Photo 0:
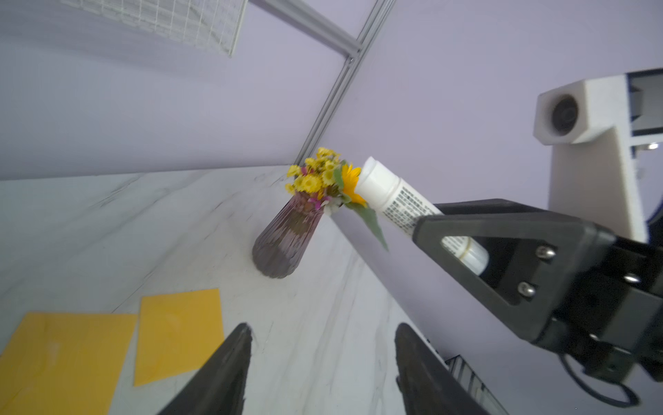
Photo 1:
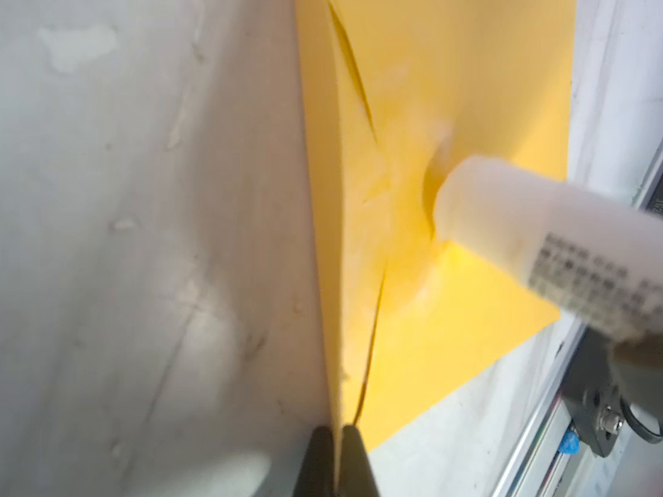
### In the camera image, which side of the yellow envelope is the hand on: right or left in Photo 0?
right

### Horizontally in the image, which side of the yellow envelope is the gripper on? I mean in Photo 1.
left

